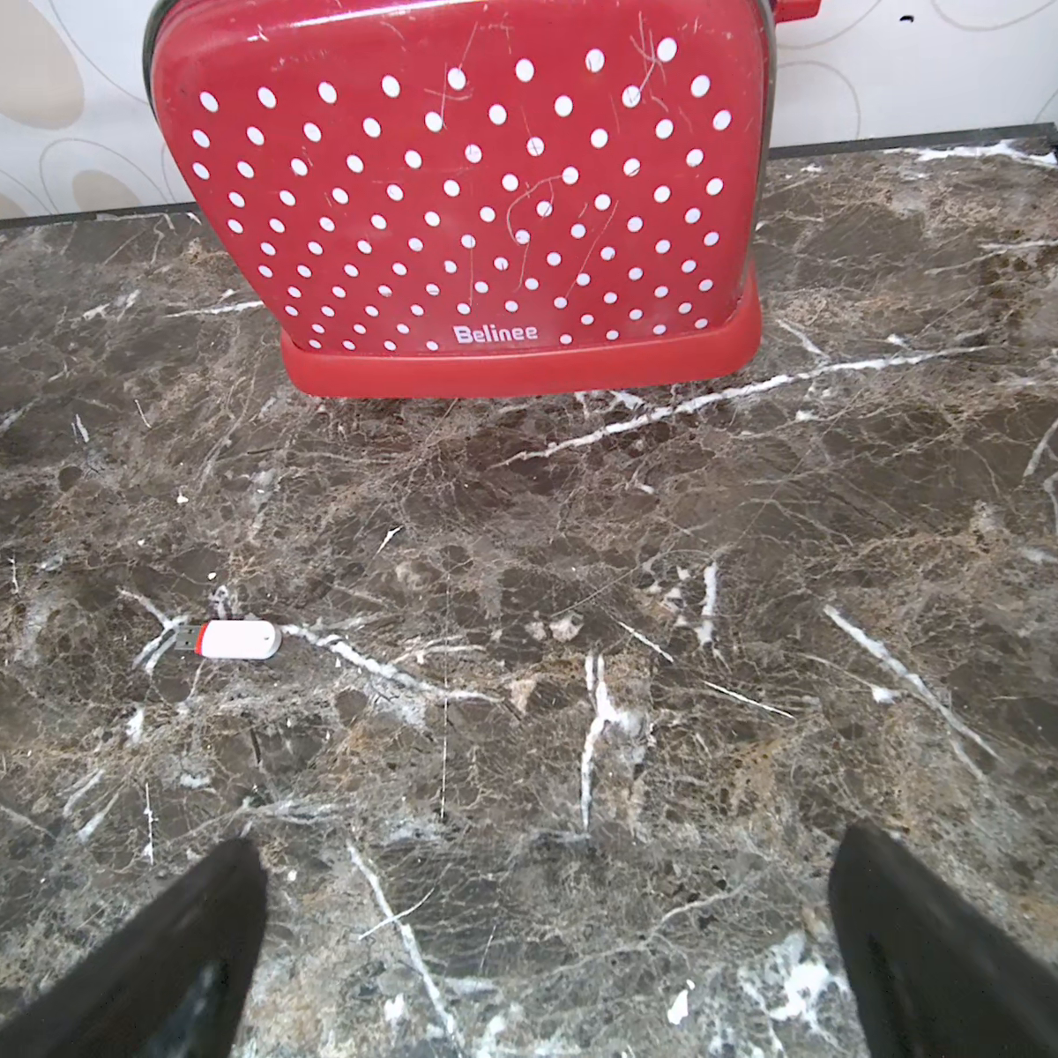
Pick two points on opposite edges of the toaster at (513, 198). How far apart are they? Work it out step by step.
Actual size ≈ 23.8 cm
Opposite edges: (196, 198), (756, 198)
Size in the image = 756 − 196 = 560 px
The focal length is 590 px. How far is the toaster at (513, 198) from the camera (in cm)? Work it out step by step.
Depth = focal length × actual size / size in the image = 590 × 23.8 / 560 = 25.1 cm
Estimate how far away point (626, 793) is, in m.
0.259
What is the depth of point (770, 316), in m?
0.353
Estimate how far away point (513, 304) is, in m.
0.289
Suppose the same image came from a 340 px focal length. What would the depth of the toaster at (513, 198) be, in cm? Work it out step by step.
Depth = focal length × actual size / size in the image = 340 × 23.8 / 560 = 14.4 cm
